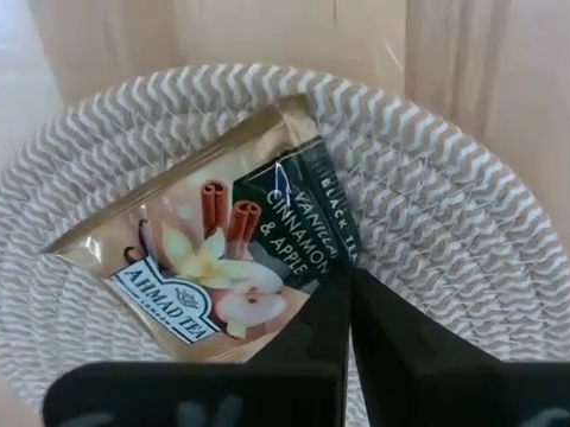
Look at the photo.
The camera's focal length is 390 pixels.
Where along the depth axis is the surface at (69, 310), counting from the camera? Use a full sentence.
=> Measured from the camera, the surface at (69, 310) is 13.2 cm away.
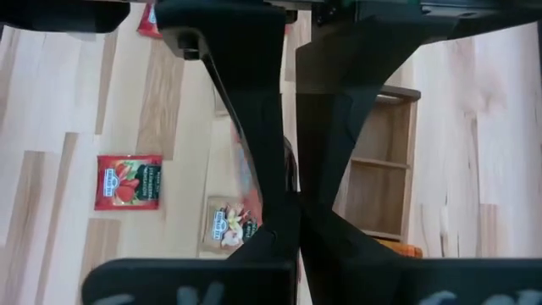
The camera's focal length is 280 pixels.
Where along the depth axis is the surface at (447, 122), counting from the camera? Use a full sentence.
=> Measured from the camera, the surface at (447, 122) is 36.5 cm away.
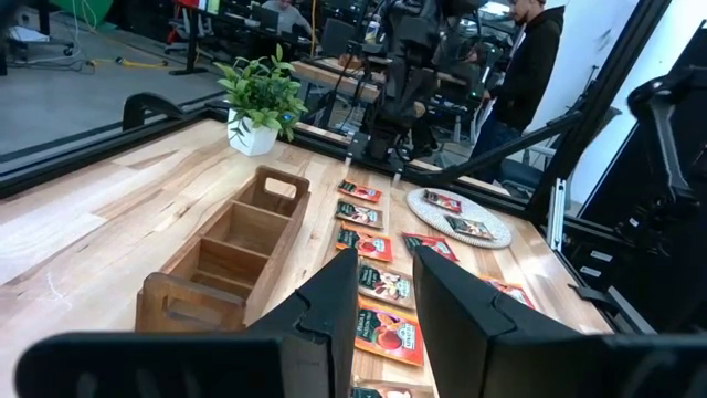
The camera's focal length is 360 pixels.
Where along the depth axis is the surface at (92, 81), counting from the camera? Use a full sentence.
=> Measured from the camera, the surface at (92, 81) is 306.1 cm away.
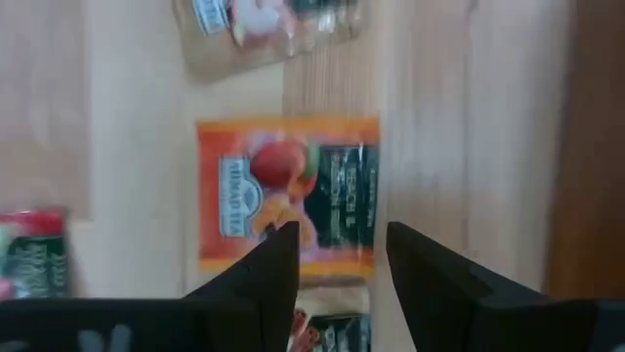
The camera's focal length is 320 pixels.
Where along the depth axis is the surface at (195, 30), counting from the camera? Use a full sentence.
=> Measured from the camera, the surface at (195, 30) is 13.2 cm away.
